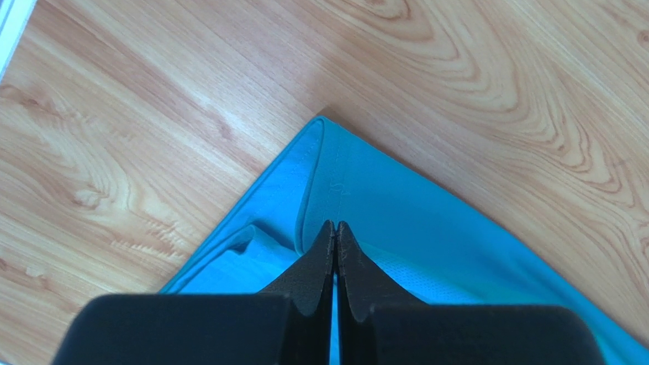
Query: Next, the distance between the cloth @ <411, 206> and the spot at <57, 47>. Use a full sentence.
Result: The distance from the cloth @ <411, 206> to the spot at <57, 47> is 221 millimetres.
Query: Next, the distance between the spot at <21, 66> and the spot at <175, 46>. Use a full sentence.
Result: The distance from the spot at <21, 66> to the spot at <175, 46> is 86 millimetres.
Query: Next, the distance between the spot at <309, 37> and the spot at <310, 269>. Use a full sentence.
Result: The distance from the spot at <309, 37> to the spot at <310, 269> is 146 millimetres.
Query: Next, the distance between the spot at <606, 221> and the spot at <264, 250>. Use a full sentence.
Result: The distance from the spot at <606, 221> to the spot at <264, 250> is 238 millimetres.
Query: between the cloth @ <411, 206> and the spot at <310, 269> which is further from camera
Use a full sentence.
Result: Of the two, the cloth @ <411, 206> and the spot at <310, 269>, the farther is the cloth @ <411, 206>.
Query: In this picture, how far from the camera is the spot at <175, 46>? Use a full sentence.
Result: The estimated depth of the spot at <175, 46> from the camera is 199 millimetres.
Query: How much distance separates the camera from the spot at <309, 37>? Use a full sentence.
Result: The range from the camera to the spot at <309, 37> is 198 millimetres.
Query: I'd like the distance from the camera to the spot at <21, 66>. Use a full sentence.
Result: The distance from the camera to the spot at <21, 66> is 202 millimetres.
